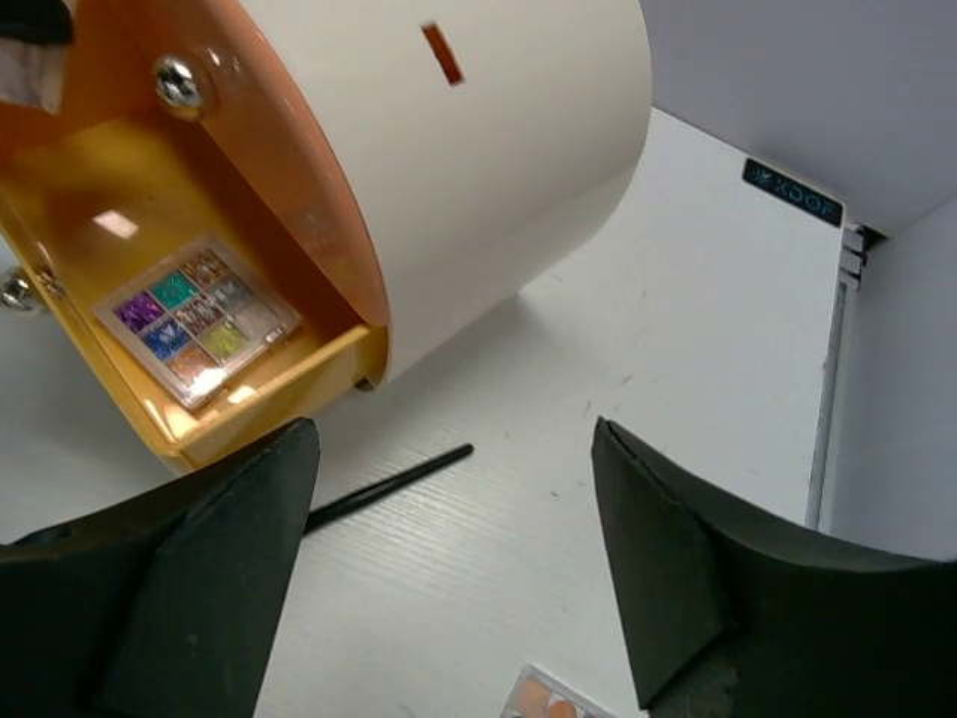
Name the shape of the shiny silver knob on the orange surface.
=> Round, like a ball.
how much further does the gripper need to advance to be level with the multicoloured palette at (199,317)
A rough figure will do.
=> Roughly 0.12 m ahead of the tips.
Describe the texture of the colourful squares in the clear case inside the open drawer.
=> They look sparkly and glittery.
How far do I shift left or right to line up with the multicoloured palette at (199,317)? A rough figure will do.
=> 0.14 m left, approximately.
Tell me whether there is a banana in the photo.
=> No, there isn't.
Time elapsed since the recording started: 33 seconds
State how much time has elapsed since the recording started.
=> 33 seconds
